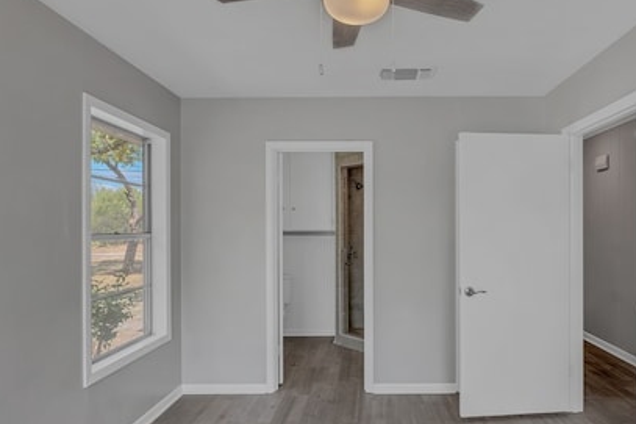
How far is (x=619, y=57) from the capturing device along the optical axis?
8.20 ft

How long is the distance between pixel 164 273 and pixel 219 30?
75.2 inches

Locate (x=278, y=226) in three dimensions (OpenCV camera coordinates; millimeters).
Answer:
(-318, 135, 3988)

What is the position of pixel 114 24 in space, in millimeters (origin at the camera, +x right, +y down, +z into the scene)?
(-1069, -995, 2655)

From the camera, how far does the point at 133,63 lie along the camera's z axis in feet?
10.6

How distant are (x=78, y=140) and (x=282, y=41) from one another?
126 cm

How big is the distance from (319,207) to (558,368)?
358cm

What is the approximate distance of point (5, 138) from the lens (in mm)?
2185

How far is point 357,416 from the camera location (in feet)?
10.5

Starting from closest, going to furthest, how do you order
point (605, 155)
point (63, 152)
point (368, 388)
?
point (63, 152), point (368, 388), point (605, 155)

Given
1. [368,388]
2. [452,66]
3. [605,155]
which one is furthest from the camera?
[605,155]

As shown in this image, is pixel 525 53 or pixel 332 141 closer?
pixel 525 53

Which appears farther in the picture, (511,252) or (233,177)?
(233,177)

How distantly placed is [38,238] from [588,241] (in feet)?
17.4

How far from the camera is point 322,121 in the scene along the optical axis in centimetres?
385

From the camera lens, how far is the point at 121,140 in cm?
338

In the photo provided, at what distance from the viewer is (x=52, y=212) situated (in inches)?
96.6

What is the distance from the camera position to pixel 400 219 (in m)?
3.72

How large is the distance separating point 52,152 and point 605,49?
3.18m

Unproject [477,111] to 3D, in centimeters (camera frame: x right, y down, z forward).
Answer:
(134, -83, 369)

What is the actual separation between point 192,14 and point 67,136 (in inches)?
36.5

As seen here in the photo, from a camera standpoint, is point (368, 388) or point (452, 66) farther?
point (368, 388)

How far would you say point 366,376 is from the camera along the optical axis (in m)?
3.67
